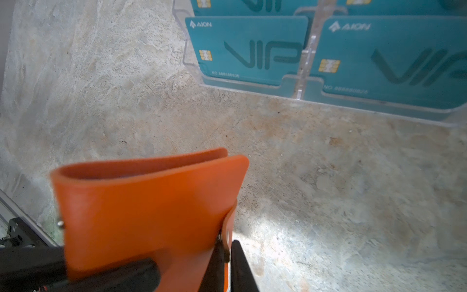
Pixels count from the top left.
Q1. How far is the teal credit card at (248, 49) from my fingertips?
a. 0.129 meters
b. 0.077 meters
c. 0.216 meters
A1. a

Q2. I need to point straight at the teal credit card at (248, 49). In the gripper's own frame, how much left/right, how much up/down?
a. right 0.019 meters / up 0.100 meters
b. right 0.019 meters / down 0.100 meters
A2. a

